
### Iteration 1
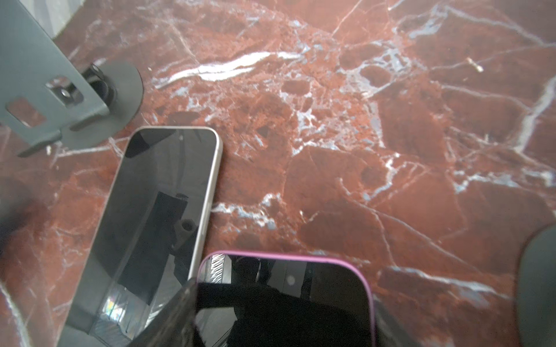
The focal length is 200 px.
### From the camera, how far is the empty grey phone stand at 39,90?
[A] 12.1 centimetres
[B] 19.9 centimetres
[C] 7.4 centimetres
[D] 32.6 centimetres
A

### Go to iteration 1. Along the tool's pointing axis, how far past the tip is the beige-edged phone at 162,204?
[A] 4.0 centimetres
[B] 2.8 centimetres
A


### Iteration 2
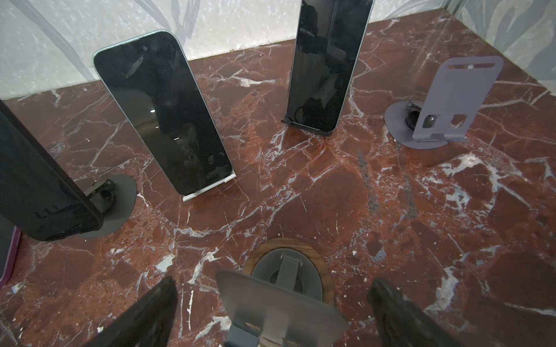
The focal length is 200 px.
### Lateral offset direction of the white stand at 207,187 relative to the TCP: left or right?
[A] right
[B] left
B

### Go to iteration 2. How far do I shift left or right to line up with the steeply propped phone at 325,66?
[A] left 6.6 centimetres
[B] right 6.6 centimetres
B

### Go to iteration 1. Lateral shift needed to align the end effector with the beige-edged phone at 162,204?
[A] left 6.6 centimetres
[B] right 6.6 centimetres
A

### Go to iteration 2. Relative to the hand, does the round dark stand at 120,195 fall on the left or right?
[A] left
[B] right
A

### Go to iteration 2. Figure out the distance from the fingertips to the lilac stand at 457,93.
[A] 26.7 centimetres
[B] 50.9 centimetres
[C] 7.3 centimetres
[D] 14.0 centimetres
A

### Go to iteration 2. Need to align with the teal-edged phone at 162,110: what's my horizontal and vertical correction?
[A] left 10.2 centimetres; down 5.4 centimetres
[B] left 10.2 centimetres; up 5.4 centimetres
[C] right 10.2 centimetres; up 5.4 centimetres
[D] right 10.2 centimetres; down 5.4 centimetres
B

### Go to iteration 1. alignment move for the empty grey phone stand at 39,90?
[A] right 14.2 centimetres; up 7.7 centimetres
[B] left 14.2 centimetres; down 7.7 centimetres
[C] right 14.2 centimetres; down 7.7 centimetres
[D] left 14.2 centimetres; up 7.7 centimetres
D

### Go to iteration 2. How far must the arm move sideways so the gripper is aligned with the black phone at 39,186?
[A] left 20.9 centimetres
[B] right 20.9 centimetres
A

